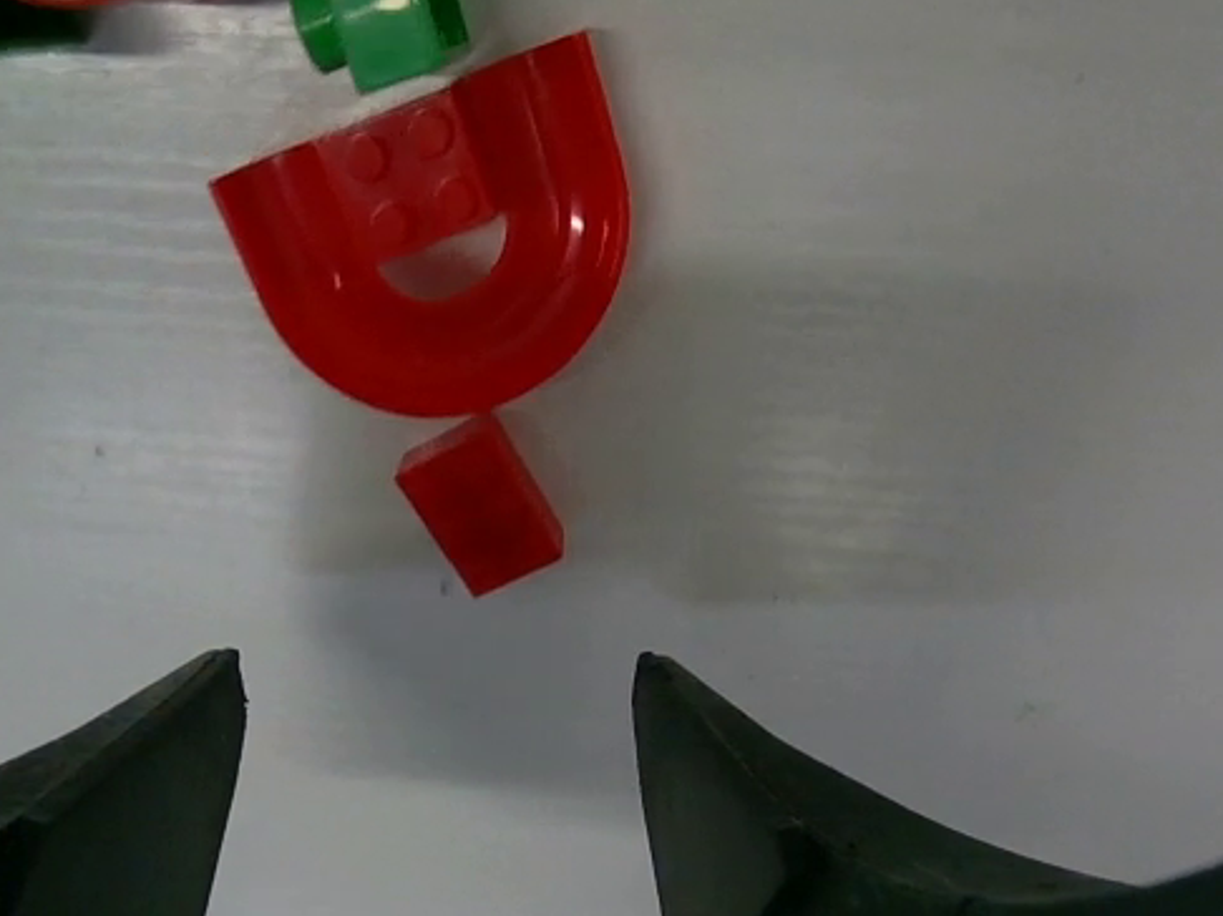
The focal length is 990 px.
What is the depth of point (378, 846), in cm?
19.4
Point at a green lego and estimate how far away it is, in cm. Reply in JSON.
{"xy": [381, 16], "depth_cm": 9.6}
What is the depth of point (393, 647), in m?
0.170
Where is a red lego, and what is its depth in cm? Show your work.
Location: (469, 484)
Edge pixels: (439, 436), (522, 574)
Size in the image = √((522 − 439)² + (574 − 436)²) = 161 px
Real size ≈ 2.4 cm
Distance from the camera = focal length × real size / size in the image = 990 × 2.4 / 161 = 14.8 cm
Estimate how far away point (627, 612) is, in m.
0.162
